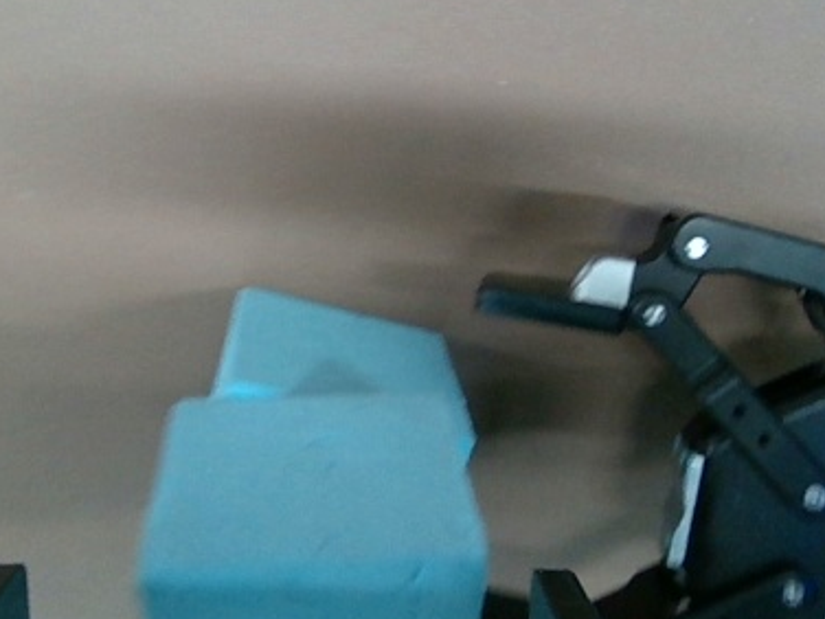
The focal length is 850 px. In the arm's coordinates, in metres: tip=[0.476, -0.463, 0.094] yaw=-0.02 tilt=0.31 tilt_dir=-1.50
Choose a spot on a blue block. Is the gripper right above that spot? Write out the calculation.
Blue block: pixel (312, 565)
Going straight down, the gripper lands at: (282, 588)
Offset right in the image ≈ 0.007 m
Offset up in the image ≈ 0.016 m
Image right, in the arm's axes = (cos(yaw), sin(yaw)) = (cos(-0.02), sin(-0.02)) = (1.000, -0.020)
Image up, in the arm's axes = (-sin(yaw), cos(yaw)) = (0.020, 1.000)
Move = offset right * image right + offset up * image up = 0.007 * (1.000, -0.020) + 0.016 * (0.020, 1.000) = (0.007, 0.016) m
New position = tip + move = (0.476, -0.463) + (0.007, 0.016) = (0.483, -0.447) m
Distance to move = sqrt(0.007^2 + 0.016^2) = 0.017 m
Lined up (within 0.02 m)? 0.017 < 0.02, so yes
